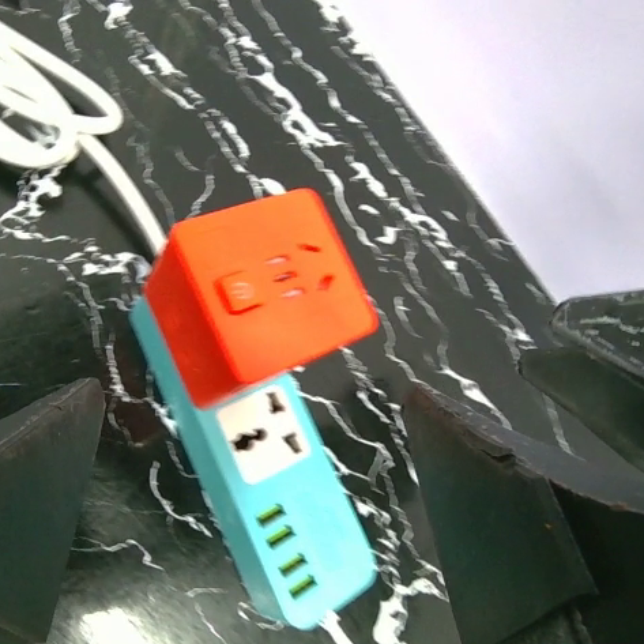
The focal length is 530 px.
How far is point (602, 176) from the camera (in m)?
0.360
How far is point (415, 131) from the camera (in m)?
0.379
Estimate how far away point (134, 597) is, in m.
0.216
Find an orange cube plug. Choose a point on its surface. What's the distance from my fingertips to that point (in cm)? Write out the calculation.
Where the fingertips would meet: pixel (253, 400), depth ≈ 14.9 cm
Orange cube plug: pixel (253, 292), depth ≈ 17.5 cm
Ahead = object depth − fingertip depth = 17.5 − 14.9 = 2.6 cm
Right of the fingertips ≈ 0.0 cm
Down from the fingertips ≈ -3.2 cm
Total distance = √(ahead² + right² + down²) = √(2.6² + 0.0² + (-3.2)²) = 4.1 cm
